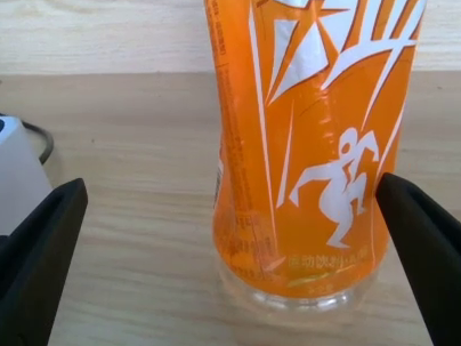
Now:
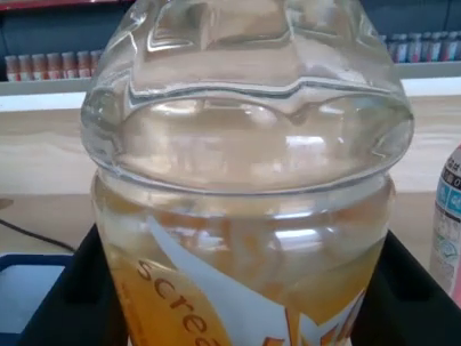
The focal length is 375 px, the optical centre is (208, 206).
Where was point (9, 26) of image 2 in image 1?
out of view
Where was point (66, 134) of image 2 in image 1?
out of view
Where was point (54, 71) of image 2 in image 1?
out of view
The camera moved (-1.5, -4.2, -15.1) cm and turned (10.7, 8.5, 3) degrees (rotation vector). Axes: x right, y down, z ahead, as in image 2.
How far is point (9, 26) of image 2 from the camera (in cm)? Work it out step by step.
Match in image 1: out of view, so can't triangulate
Depth by eye ≈ 190.0 cm
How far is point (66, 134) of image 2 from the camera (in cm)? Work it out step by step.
Match in image 1: out of view, so can't triangulate
Depth by eye ≈ 51.1 cm
